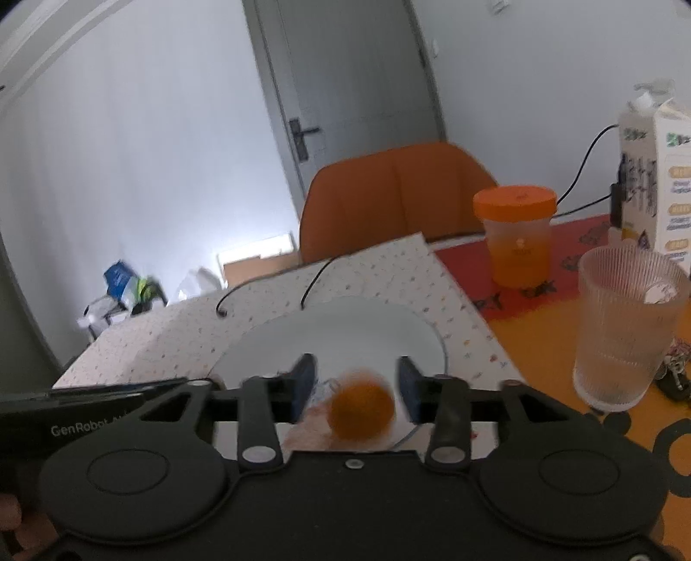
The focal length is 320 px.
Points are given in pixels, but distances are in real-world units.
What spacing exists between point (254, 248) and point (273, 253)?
0.114 meters

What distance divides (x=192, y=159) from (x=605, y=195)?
6.121 feet

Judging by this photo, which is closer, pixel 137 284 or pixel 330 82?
pixel 330 82

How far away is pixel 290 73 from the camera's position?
139.1 centimetres

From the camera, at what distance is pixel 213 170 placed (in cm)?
158.2

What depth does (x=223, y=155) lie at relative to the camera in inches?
61.18

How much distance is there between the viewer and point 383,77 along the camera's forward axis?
4.714 ft

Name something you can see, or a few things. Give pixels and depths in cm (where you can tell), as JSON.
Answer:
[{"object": "orange", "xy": [362, 410], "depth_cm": 12.4}, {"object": "ribbed glass", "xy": [622, 328]}, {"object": "milk carton", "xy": [661, 173]}, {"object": "orange-lidded jar", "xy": [516, 233], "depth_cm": 31.7}]

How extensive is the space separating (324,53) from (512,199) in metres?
1.564

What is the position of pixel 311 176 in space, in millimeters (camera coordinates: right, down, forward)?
(-233, -575, 1628)

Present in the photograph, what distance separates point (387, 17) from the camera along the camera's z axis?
1.286m

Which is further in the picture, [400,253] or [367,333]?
[400,253]

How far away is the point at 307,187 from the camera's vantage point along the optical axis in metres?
1.650

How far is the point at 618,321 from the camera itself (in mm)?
140

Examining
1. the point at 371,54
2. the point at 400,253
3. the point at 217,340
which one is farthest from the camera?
the point at 371,54

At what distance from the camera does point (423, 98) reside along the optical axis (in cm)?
149.3

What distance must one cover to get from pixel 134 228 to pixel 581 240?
7.078ft

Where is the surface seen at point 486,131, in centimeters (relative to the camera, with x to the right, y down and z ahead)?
(53.7, -63.4, 114.4)
